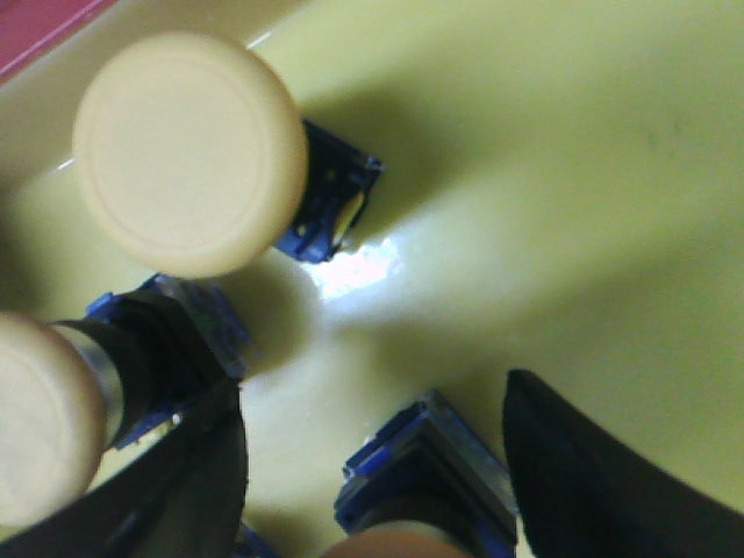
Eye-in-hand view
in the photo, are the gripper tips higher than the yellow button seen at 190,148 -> No.
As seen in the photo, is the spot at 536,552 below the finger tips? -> Yes.
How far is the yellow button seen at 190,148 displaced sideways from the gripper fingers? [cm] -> It's 3.1 cm to the left.
